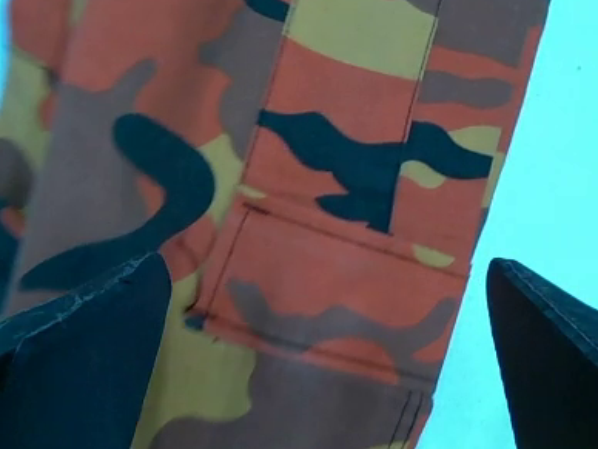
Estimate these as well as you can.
Along the camera's viewing axis, the surface at (x=70, y=198) is 202 millimetres out.
The surface at (x=567, y=341) and the surface at (x=110, y=173) are 160 millimetres apart.
From the lens, the surface at (x=110, y=173) is about 207 millimetres away.
The photo places the surface at (x=242, y=290) at a depth of 252 millimetres.
Seen from the camera, the surface at (x=336, y=264) lies at a depth of 258 millimetres.
The camera is separated from the surface at (x=567, y=341) by 91 millimetres.
The surface at (x=137, y=397) lies at roughly 137 millimetres from the camera.
The 3D distance between the surface at (x=336, y=264) and the surface at (x=384, y=156) comes to 54 millimetres.
